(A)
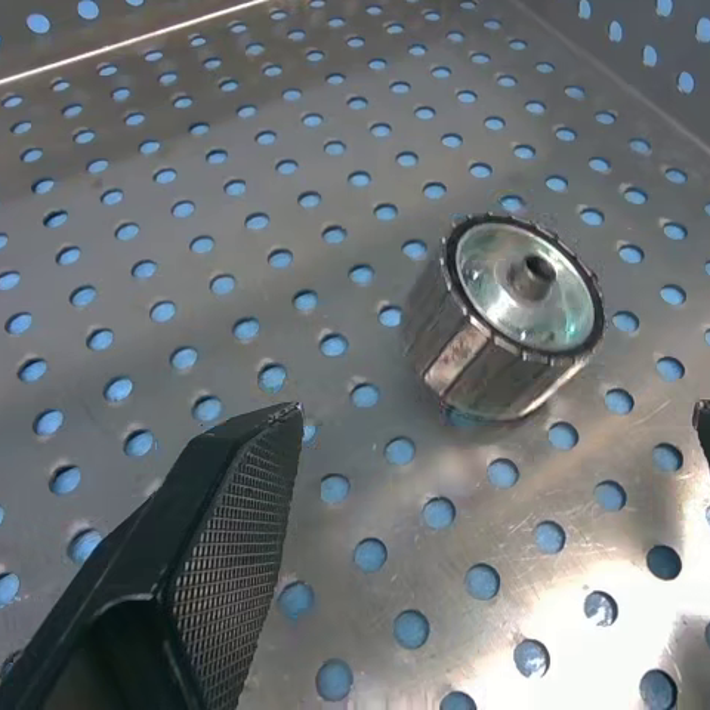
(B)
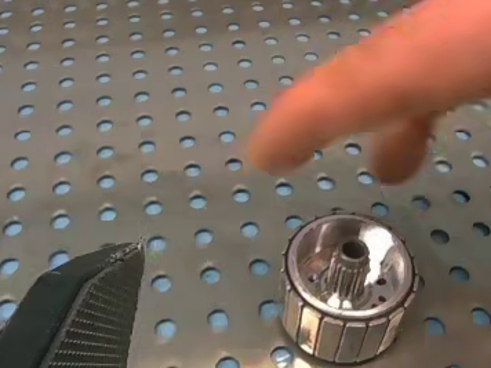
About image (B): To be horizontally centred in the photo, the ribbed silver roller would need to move left.
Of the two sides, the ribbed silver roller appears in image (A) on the right.
